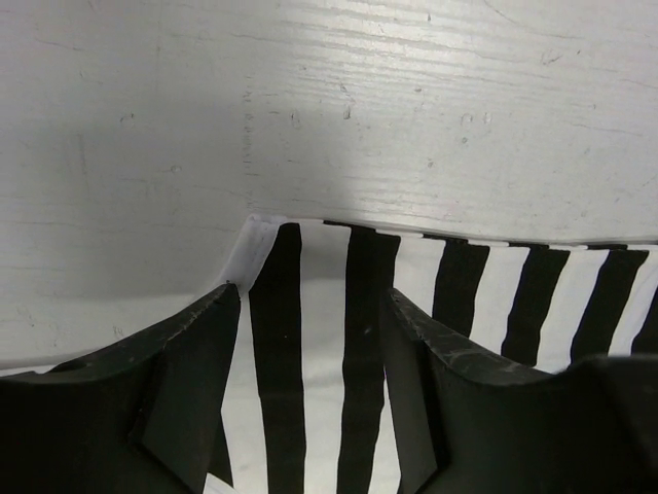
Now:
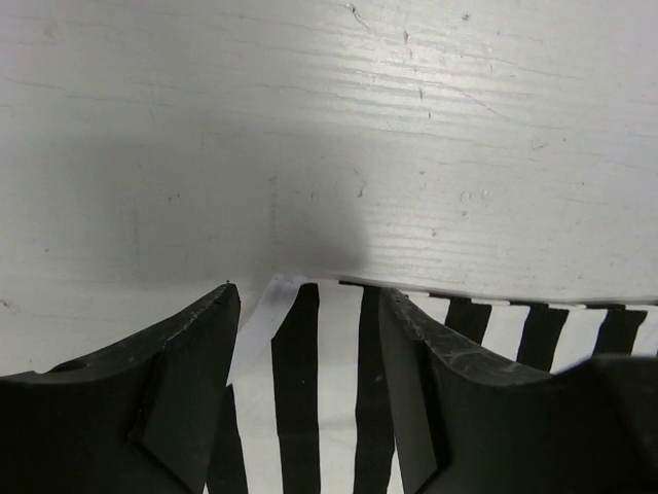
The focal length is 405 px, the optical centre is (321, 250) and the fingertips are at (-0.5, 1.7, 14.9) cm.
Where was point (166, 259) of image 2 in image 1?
[122, 195]
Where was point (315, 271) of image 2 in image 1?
[296, 207]
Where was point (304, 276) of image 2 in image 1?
[283, 216]
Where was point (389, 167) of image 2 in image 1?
[380, 82]
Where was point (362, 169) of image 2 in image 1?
[350, 85]
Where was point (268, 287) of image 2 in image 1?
[244, 229]
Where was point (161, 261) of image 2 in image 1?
[118, 198]
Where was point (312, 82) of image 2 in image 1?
out of view
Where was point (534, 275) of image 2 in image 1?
[535, 212]
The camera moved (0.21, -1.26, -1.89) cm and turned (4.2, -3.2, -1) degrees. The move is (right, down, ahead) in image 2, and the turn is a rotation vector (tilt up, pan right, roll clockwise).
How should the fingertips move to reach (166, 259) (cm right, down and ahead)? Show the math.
Same point in image 1: (122, 195)
Lens distortion: small
Without the rotation = (122, 195) rotated by (-4.2, 3.2, 1) degrees = (151, 223)
Shift in y = 223 - 259 = -36 px
Pixels from centre = 223 - 250 = -27 px
Depth = (focal length · move down - pixels from centre · move ahead) / shift = (405 · (-1.26) - (-27) · (-1.89)) / (-36) = (-510.3 - 51.03) / (-36) = -561.33 / (-36) = 15.6 cm
Right of the camera = (x - centre x) · depth / focal length = (166 - 321) · 15.6 / 405 = -6.0 cm
Down from the camera = (y - centre y) · depth / focal length = (259 - 250) · 15.6 / 405 = 0.3 cm
From the fingertips = (right, down, depth) - fingertips = (-6.0, 0.3, 15.6) - (-0.5, 1.7, 14.9) = (-5.5, -1.4, 0.7) cm
Between the fingers? no
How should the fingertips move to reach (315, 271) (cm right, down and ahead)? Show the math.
Same point in image 1: (296, 207)
Lens distortion: small
Without the rotation = (296, 207) rotated by (-4.2, 3.2, 1) degrees = (319, 237)
Shift in y = 237 - 271 = -34 px
Pixels from centre = 237 - 250 = -13 px
Depth = (focal length · move down - pixels from centre · move ahead) / shift = (405 · (-1.26) - (-13) · (-1.89)) / (-34) = (-510.3 - 24.57) / (-34) = -534.87 / (-34) = 15.7 cm
Right of the camera = (x - centre x) · depth / focal length = (315 - 321) · 15.7 / 405 = -0.2 cm
Down from the camera = (y - centre y) · depth / focal length = (271 - 250) · 15.7 / 405 = 0.8 cm
From the fingertips = (right, down, depth) - fingertips = (-0.2, 0.8, 15.7) - (-0.5, 1.7, 14.9) = (0.3, -0.9, 0.8) cm
Between the fingers? maybe
